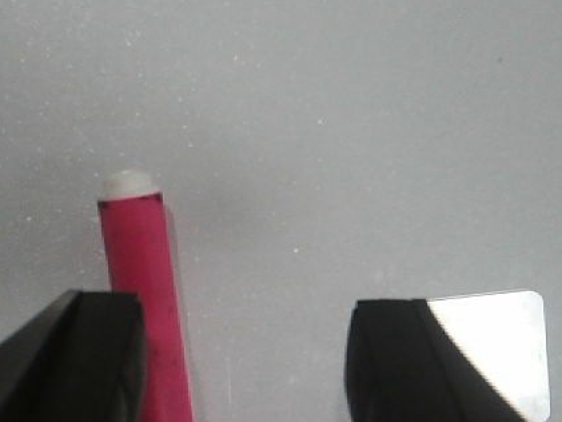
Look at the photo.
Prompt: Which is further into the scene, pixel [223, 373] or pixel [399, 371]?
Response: pixel [223, 373]

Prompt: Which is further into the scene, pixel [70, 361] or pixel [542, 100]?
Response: pixel [542, 100]

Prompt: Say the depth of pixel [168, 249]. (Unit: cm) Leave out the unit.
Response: 16.5

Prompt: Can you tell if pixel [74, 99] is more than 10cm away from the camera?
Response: Yes.

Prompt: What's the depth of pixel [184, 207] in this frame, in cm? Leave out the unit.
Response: 17.3

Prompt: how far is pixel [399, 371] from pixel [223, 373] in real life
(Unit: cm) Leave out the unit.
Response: 9.2

